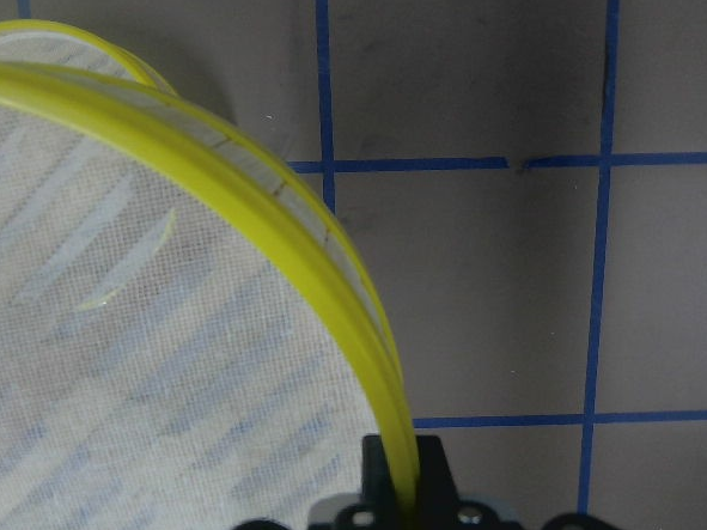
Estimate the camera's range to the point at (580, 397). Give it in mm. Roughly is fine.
about 506 mm

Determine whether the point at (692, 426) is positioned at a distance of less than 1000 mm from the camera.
yes

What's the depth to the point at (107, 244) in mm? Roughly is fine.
about 142 mm

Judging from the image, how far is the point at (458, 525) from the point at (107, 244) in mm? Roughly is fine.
about 106 mm

